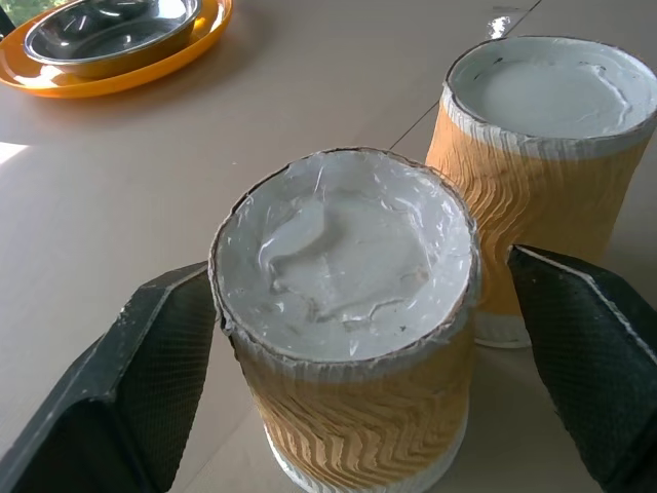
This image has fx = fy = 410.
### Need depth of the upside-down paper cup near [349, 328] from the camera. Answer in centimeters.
As far as I can tell, the upside-down paper cup near [349, 328] is 7.6 centimetres from the camera.

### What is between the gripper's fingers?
A ridged cup

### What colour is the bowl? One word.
Silver

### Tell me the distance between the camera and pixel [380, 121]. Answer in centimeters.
From the viewpoint of this photo, pixel [380, 121] is 24.9 centimetres away.

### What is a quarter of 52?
13

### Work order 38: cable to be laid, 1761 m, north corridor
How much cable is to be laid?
1761 m

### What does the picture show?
Two black gripper fingers are around an orange and white ridged cup, with a second similar cup behind it and a metal bowl on an orange plate nearby.

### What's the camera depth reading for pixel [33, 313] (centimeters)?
Pixel [33, 313] appears at a camera distance of 18.4 centimetres.

